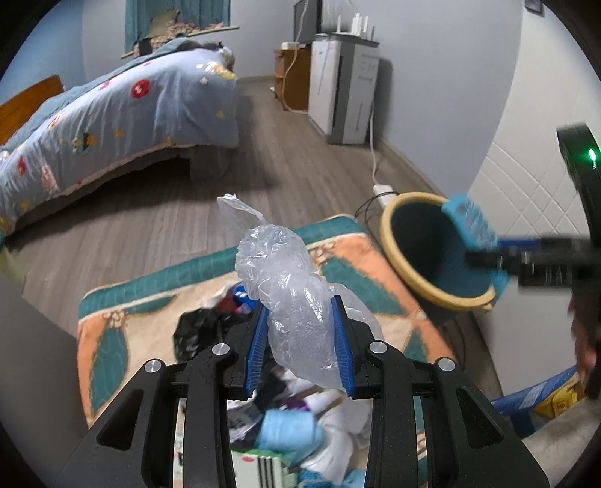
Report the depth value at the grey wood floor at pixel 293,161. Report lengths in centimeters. about 99.5 centimeters
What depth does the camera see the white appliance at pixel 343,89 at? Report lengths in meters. about 0.917 meters
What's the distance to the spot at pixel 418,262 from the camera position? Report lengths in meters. about 0.537 meters
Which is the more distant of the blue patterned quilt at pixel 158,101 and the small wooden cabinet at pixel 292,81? the small wooden cabinet
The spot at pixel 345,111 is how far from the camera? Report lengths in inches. about 39.8 inches
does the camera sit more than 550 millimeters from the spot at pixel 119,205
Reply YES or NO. YES
